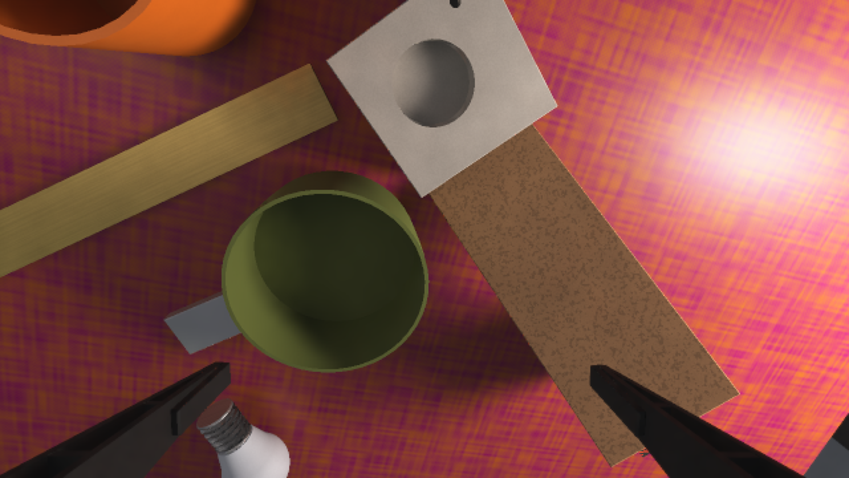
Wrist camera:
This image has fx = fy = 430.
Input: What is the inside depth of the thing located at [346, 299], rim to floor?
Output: 1.9 inches.
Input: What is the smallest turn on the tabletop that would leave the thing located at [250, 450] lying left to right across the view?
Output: 68°.
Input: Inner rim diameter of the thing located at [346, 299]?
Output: 4.1 inches.
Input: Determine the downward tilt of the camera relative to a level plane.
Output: 68°.
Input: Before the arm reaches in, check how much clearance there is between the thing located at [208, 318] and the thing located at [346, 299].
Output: 0.6 inches.
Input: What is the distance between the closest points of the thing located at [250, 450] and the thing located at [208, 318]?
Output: 1.6 inches.
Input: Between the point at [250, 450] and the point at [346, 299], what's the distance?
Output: 4.8 inches.
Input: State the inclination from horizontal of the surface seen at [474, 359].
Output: 0°.
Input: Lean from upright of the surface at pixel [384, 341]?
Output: 1°.
